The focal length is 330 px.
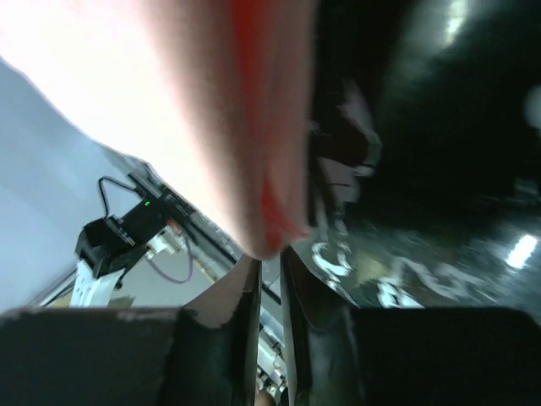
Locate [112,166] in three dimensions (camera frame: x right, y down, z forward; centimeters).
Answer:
(-40.3, -10.1, 81.9)

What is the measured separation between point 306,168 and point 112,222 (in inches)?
20.70

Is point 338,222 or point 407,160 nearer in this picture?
point 407,160

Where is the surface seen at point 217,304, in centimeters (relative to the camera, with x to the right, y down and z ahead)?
(-1.4, 2.4, 8.1)

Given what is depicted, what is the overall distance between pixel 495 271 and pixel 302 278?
50 mm

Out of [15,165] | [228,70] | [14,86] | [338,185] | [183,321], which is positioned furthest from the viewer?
[15,165]

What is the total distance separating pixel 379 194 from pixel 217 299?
0.052 meters

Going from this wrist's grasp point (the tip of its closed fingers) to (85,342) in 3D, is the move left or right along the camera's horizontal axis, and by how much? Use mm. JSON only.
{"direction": "left", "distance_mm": 17}

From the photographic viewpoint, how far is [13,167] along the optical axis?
2.211ft

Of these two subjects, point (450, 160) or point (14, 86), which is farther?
point (14, 86)

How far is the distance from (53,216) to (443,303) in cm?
88.7

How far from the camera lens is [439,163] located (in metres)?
0.069

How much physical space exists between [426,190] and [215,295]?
5.9 cm

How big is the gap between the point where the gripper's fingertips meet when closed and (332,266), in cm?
3.3

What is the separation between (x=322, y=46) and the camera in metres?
0.070

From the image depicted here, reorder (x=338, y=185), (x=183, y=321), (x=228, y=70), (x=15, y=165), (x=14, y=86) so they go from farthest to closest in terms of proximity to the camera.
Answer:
(x=15, y=165)
(x=14, y=86)
(x=338, y=185)
(x=228, y=70)
(x=183, y=321)

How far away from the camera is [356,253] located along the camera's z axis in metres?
0.130

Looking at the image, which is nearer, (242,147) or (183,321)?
(183,321)

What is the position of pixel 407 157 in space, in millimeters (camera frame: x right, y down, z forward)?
(30, -11, 74)

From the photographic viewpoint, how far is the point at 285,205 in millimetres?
113

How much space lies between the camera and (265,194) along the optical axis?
99 mm

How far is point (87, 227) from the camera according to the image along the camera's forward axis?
532mm

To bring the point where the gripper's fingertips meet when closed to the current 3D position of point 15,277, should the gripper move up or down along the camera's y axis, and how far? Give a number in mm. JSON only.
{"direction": "down", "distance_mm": 150}

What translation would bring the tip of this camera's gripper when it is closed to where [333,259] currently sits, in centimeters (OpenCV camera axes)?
(2.9, 0.5, 0.4)

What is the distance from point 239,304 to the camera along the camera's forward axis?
0.084m

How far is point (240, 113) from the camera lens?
0.237ft
